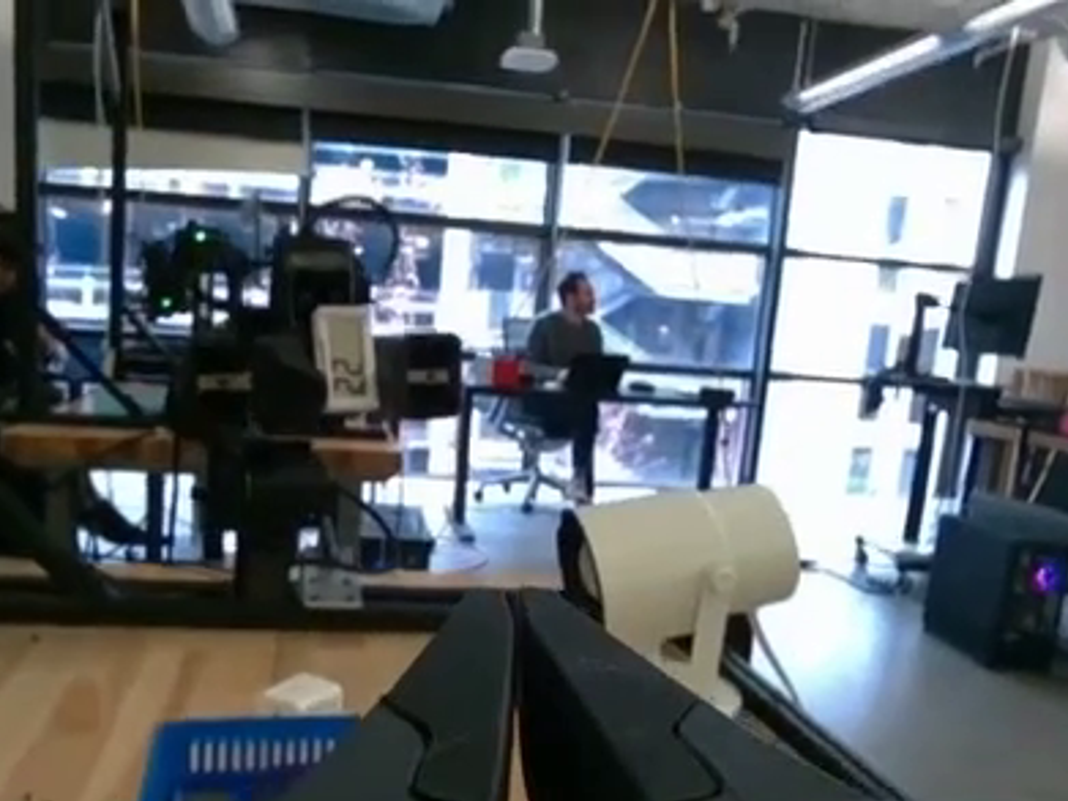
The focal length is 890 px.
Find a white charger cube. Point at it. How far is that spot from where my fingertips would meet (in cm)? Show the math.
Where the fingertips would meet: pixel (528, 635), depth ~ 10.9 cm
White charger cube: pixel (304, 695), depth ~ 57.1 cm
Forward = object depth - fingertip depth = 57.1 - 10.9 = 46.2 cm
Right of the fingertips ~ -9.9 cm
Down from the fingertips ~ 11.7 cm
Straight-line distance = sqrt(forward**2 + right**2 + down**2) = sqrt(46.2**2 + (-9.9)**2 + 11.7**2) = 48.7 cm
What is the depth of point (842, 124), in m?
4.38
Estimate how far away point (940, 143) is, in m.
4.44
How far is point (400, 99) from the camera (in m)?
4.10
